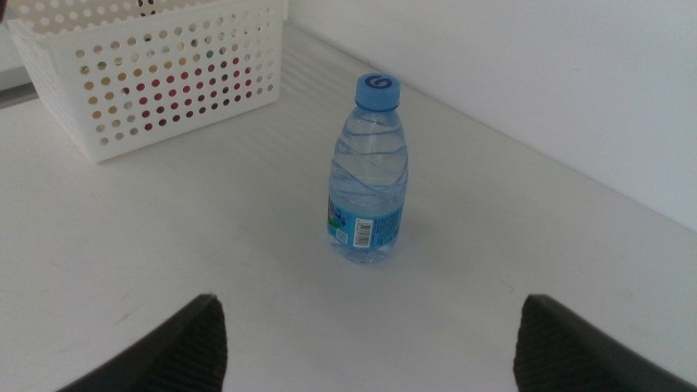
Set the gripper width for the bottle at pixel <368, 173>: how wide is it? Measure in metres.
Around 0.062 metres

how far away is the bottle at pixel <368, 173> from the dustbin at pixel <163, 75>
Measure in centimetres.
Around 26.3 centimetres

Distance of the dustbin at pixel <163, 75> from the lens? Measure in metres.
Around 0.502 metres

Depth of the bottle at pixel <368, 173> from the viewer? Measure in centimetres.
Around 37.0 centimetres

